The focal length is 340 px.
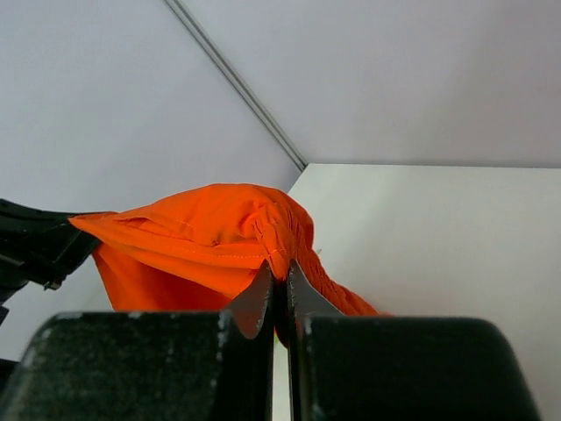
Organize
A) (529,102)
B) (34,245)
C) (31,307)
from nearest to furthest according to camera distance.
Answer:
1. (34,245)
2. (529,102)
3. (31,307)

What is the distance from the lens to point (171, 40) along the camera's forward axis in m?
0.832

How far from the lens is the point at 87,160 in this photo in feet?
2.528

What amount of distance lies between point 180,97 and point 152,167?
0.189 metres

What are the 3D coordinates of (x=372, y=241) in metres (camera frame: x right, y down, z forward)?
(0.203, 0.067, 0.759)

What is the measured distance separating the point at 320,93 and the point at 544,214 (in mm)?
505

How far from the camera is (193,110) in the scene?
90.0 centimetres

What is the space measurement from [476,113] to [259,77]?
20.41 inches

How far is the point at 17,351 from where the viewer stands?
0.747 m

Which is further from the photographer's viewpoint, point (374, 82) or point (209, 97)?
point (209, 97)

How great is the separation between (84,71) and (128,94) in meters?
0.096

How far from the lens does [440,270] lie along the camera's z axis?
62.3 cm

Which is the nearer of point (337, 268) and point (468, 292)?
point (468, 292)

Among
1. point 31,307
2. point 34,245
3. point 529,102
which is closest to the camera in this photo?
point 34,245

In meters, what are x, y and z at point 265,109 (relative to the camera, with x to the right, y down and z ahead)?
(-0.045, -0.295, 0.996)

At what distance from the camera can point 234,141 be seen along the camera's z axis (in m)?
0.989

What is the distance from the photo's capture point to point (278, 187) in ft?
3.636

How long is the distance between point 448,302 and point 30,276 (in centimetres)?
59.9

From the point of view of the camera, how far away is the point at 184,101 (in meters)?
0.881

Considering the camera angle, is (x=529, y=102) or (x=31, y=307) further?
(x=31, y=307)

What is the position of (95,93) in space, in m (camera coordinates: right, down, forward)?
(-0.410, -0.261, 0.757)

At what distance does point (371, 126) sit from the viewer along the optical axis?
0.794 meters

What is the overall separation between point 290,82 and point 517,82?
0.473 m
